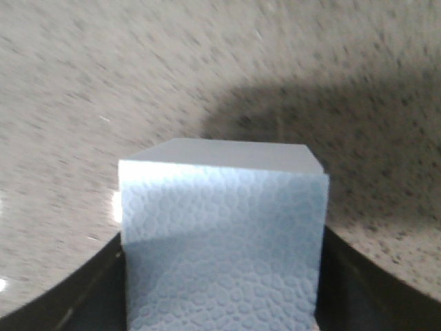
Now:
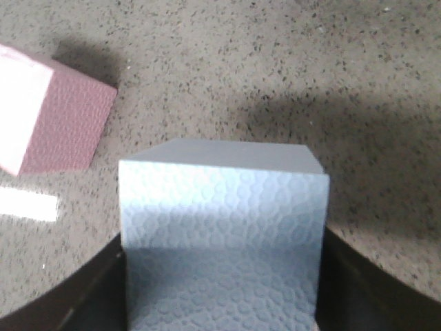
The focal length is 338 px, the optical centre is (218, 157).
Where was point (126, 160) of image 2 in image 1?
moved
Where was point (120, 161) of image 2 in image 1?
moved
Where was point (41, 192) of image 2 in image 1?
out of view
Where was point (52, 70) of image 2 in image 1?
out of view
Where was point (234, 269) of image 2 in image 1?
moved
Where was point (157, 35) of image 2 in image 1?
out of view
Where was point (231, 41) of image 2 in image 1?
out of view
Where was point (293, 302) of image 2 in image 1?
moved
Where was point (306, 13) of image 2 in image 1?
out of view
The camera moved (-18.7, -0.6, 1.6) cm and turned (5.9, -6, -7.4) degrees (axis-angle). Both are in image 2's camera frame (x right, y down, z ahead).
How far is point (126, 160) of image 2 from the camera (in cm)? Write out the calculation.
Same point in image 1: it moved, so can't triangulate
Depth ≈ 9.9 cm
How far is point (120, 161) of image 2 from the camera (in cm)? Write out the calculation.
Same point in image 1: it moved, so can't triangulate
Depth ≈ 9.9 cm
